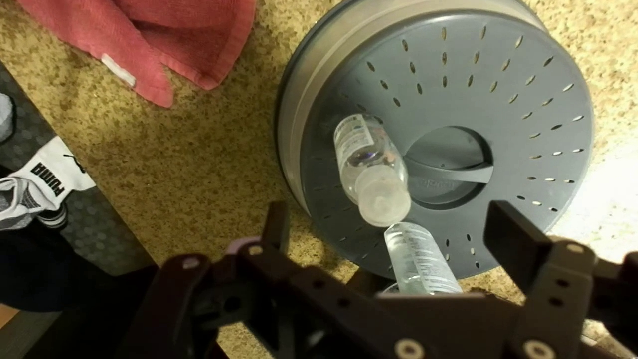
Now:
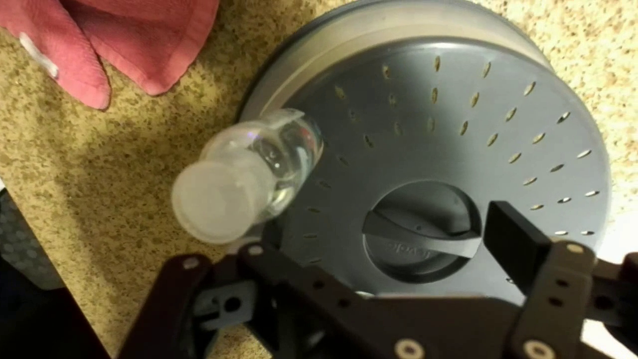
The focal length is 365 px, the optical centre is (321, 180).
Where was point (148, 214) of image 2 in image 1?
[213, 190]
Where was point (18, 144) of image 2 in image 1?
[101, 146]
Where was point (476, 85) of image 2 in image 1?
[476, 46]
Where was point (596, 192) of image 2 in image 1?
[582, 117]
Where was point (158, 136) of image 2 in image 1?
[215, 123]
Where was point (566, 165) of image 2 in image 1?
[555, 98]
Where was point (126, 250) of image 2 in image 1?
[199, 222]
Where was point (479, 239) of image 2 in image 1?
[492, 168]
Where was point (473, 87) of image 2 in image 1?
[474, 47]
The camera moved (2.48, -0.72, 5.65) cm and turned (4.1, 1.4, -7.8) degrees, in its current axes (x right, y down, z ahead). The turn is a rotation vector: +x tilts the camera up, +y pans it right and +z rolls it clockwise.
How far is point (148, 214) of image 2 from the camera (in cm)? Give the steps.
In image 1: (213, 190)
Lens distortion: small
Corrected for the turn = (213, 190) rotated by (-4.1, -1.4, 7.8) degrees = (201, 201)
Disparity in x = 201 - 148 = 53 px
Pixels from centre = 201 - 321 = -120 px
Depth = (focal length · move right - pixels from centre · move ahead) / disparity = (365 · 2.48 - (-120) · 5.65) / 53 = (905.2 - (-678)) / 53 = 1583.2 / 53 = 29.9 cm
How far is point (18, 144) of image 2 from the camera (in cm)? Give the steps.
In image 1: (101, 146)
Lens distortion: small
Corrected for the turn = (101, 146) rotated by (-4.1, -1.4, 7.8) degrees = (95, 141)
Disparity in x = 95 - 18 = 77 px
Pixels from centre = 95 - 321 = -226 px
Depth = (focal length · move right - pixels from centre · move ahead) / disparity = (365 · 2.48 - (-226) · 5.65) / 77 = (905.2 - (-1276.9)) / 77 = 2182.1 / 77 = 28.3 cm
